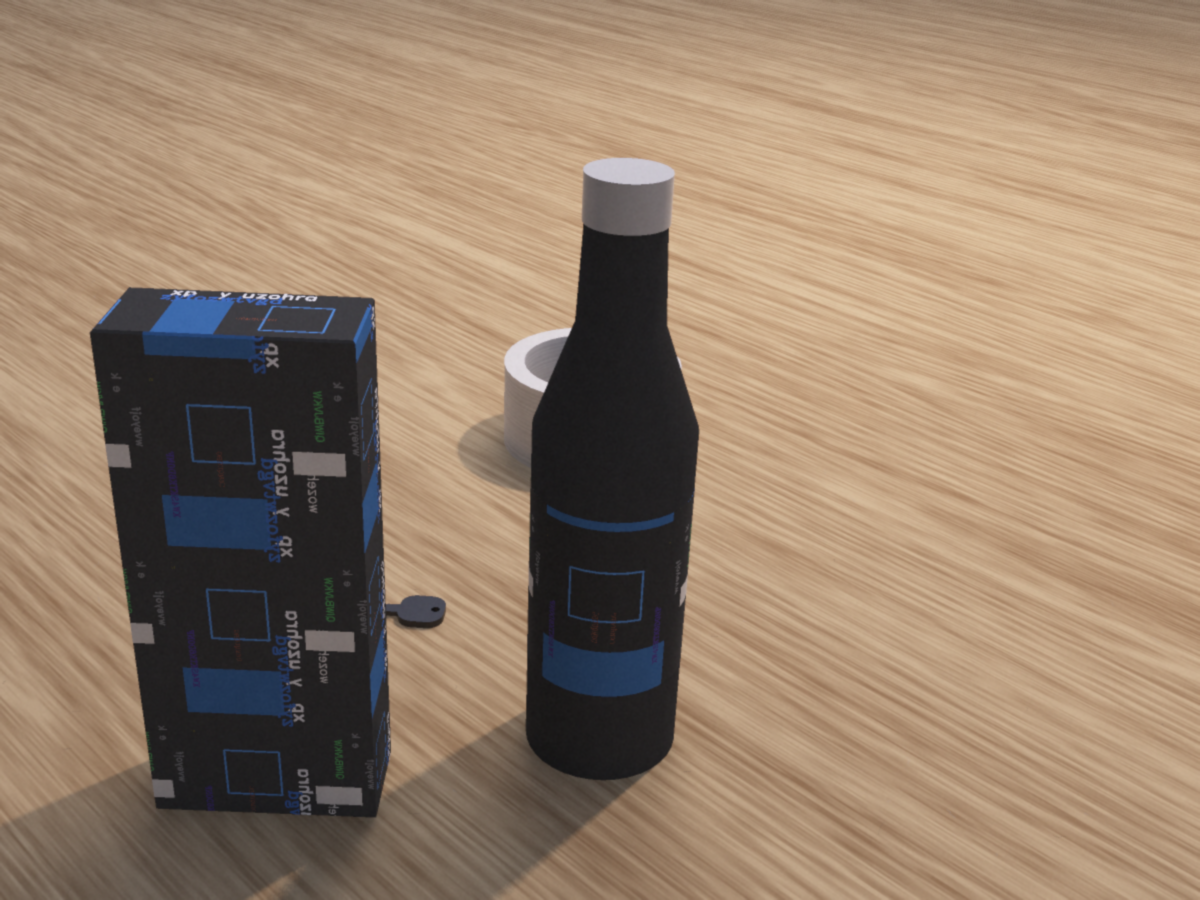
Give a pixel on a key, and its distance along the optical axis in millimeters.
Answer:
(418, 611), 623 millimeters

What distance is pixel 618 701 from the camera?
0.517 metres

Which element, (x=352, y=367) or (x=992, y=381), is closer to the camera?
(x=352, y=367)

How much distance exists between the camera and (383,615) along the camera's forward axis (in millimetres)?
506

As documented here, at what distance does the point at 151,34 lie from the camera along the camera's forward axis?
170.1cm

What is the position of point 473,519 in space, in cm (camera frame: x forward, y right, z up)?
(70.4, -6.4, -3.5)

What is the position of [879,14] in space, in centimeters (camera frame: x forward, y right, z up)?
(203.2, 40.9, 63.8)

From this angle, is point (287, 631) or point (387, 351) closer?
point (287, 631)

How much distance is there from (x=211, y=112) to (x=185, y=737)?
1.024 m

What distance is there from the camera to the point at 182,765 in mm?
499

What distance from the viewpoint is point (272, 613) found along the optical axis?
0.468 metres

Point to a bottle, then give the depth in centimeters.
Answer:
[612,496], 47.6 centimeters

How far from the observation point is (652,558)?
0.492m

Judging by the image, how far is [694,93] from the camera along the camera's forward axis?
5.067 ft

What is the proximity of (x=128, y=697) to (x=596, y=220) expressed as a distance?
285 millimetres

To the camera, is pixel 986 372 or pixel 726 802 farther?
pixel 986 372

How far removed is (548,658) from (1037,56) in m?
1.535

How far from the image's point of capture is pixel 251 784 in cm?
50.3

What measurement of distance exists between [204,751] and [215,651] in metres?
0.045
